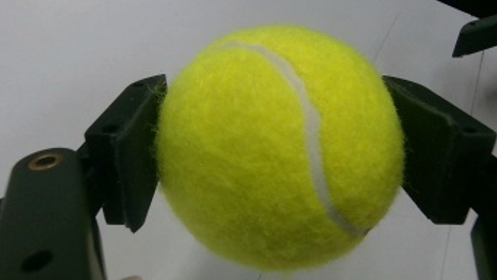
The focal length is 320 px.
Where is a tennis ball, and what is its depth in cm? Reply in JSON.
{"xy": [280, 141], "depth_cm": 7.1}
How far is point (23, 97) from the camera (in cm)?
20.0
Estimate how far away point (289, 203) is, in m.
0.072
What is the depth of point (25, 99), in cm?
20.0
